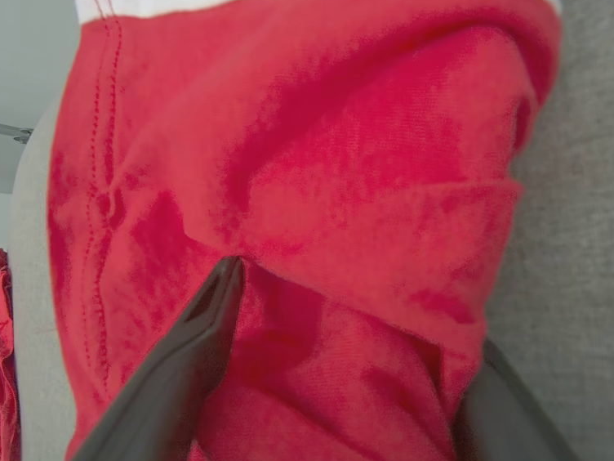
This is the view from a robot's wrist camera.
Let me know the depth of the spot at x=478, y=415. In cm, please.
About 7 cm.

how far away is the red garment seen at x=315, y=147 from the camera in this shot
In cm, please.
About 9 cm.

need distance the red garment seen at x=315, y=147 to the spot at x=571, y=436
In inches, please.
About 3 in.

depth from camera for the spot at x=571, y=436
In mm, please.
About 79 mm.

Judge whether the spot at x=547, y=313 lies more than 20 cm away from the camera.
Nope.

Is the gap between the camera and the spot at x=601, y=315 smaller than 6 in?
Yep.

